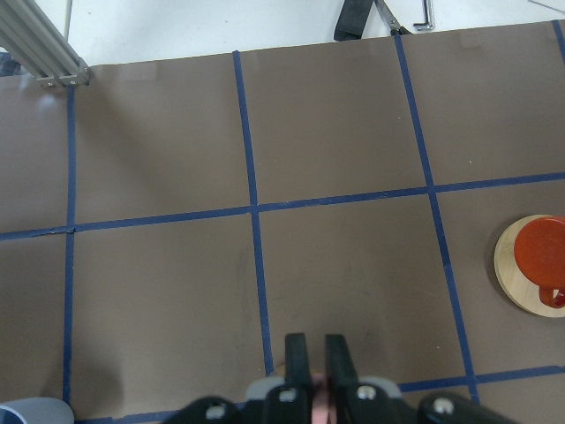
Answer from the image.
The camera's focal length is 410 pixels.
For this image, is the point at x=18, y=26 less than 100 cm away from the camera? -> yep
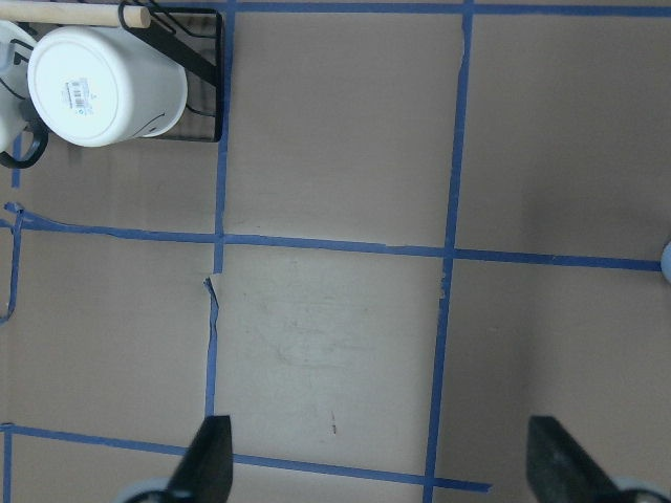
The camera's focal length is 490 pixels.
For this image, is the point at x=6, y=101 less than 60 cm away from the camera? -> yep
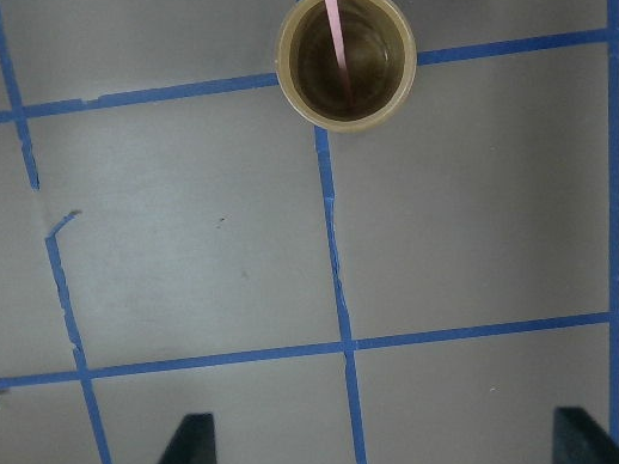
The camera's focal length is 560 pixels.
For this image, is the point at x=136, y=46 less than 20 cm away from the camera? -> nope
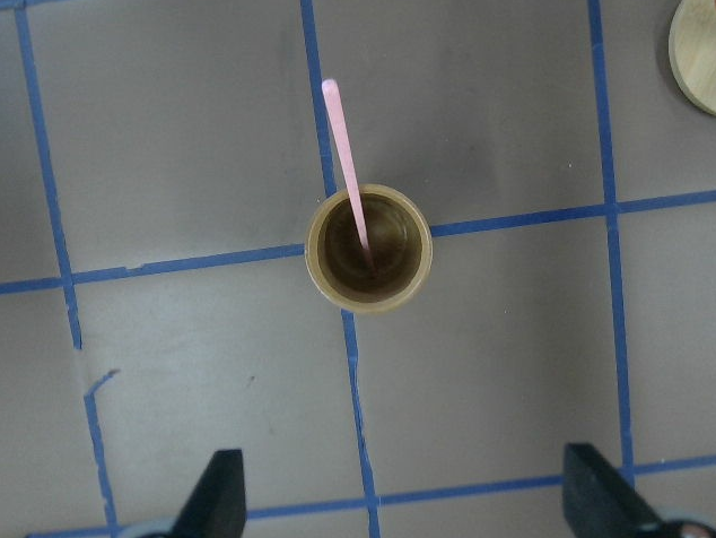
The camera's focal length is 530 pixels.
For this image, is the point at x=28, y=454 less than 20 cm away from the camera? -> nope
